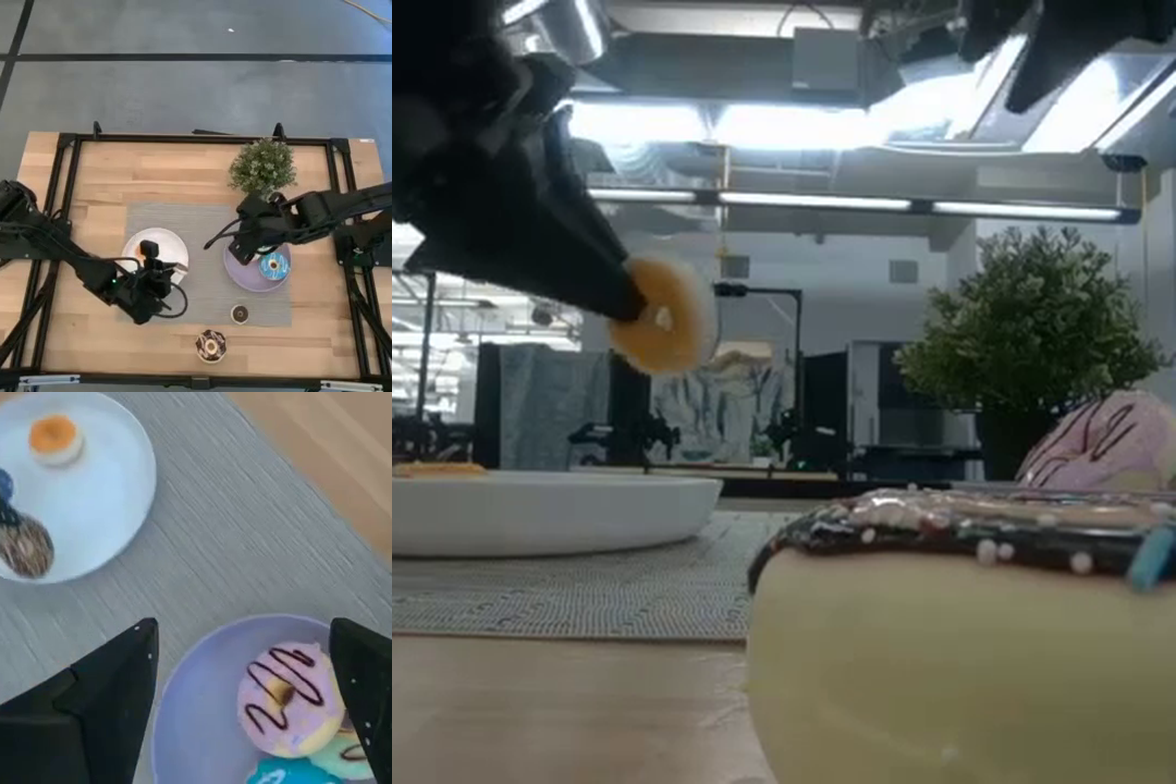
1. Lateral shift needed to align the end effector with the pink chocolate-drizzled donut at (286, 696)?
right by 3.9 cm
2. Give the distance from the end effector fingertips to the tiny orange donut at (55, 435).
33.7 cm
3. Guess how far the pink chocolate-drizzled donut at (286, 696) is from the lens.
27.4 cm
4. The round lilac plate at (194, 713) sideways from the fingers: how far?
left by 3.0 cm
